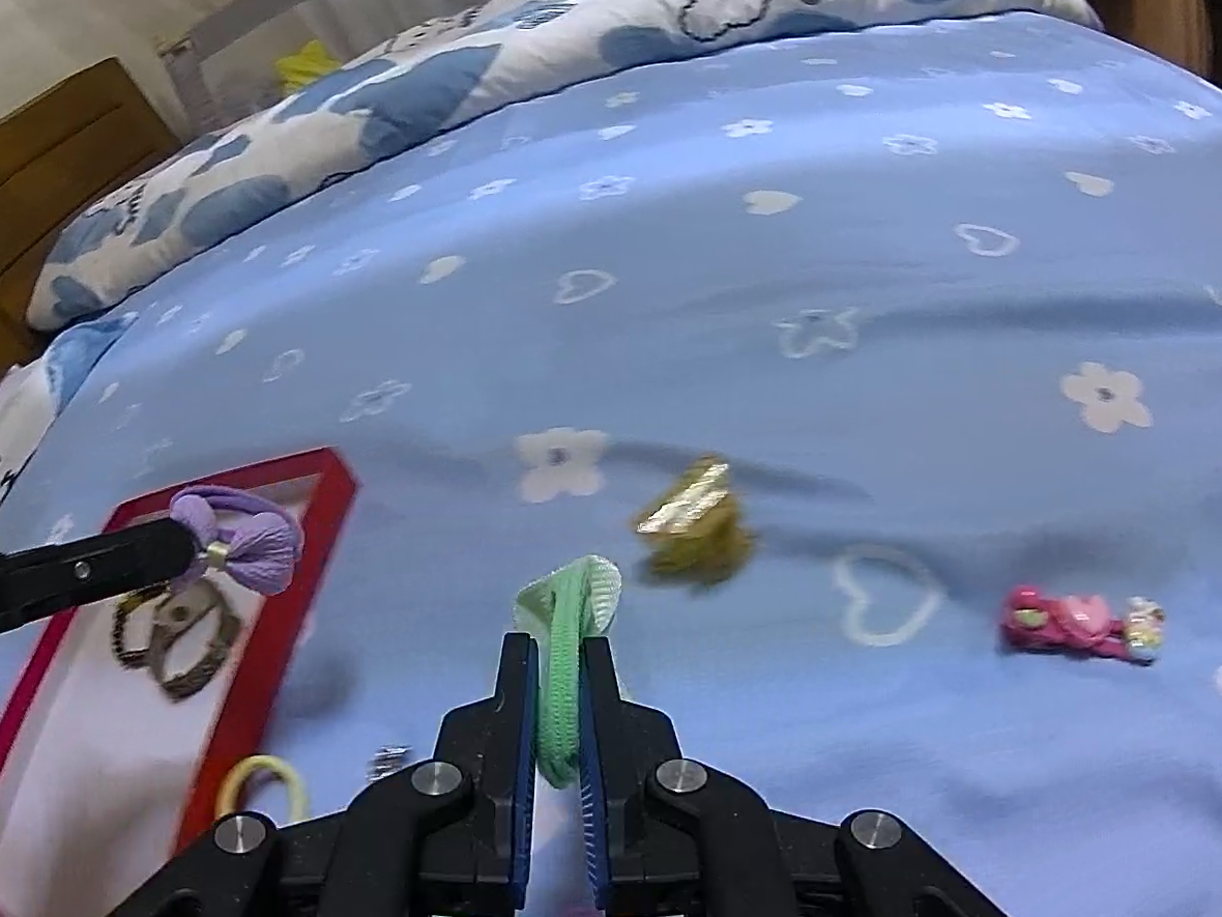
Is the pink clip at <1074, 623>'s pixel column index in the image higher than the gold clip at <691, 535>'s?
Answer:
yes
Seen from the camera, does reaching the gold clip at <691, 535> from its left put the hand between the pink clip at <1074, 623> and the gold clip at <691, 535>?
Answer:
no
